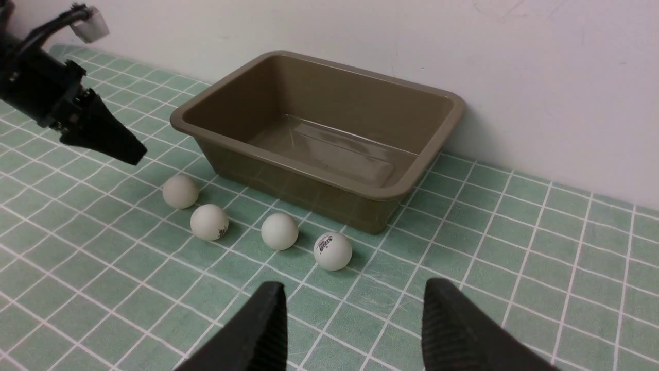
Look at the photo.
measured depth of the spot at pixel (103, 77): 86.3 centimetres
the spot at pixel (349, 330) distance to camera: 44.5 centimetres
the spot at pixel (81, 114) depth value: 44.2 centimetres
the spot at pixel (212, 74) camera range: 80.4 centimetres
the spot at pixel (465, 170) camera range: 62.9 centimetres
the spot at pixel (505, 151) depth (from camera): 61.8 centimetres
